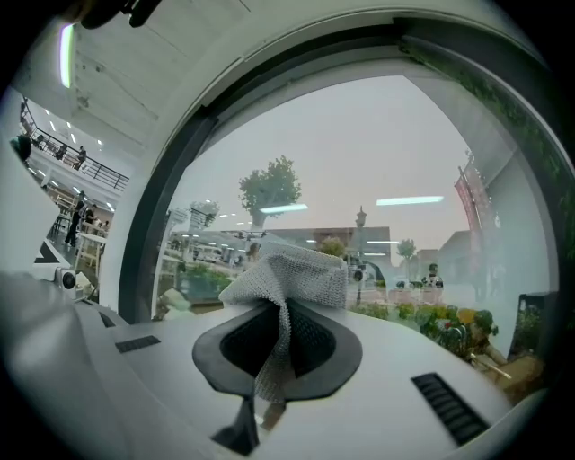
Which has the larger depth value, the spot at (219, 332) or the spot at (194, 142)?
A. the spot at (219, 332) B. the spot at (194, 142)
B
